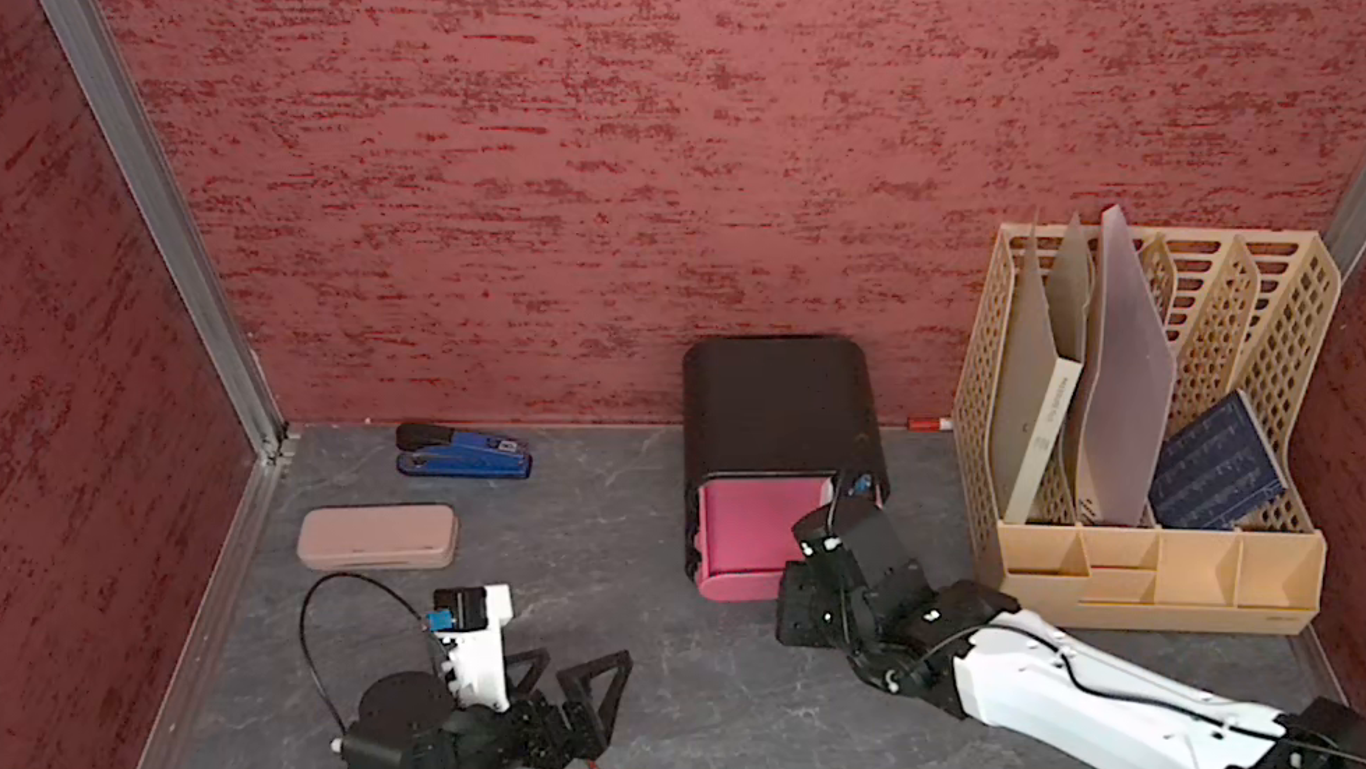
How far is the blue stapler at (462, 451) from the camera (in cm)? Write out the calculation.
Real span ≈ 15.6 cm
Opposite edges: (395, 451), (529, 451)
Apparent span = 529 − 395 = 134 px
Focal length ≈ 1010 px
Depth = focal length × real span ÷ apparent span = 1010 × 15.6 ÷ 134 = 117.6 cm
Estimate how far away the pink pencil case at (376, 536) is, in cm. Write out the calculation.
Real span ≈ 17.6 cm
Opposite edges: (296, 536), (456, 536)
Apparent span = 456 − 296 = 160 px
Depth = focal length × real span ÷ apparent span = 1010 × 17.6 ÷ 160 = 111.1 cm
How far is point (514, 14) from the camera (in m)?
0.881
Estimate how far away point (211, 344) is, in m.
1.129
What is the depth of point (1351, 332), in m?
1.056
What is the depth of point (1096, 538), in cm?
102.8
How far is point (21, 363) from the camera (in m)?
0.822
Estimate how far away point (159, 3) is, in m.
0.880
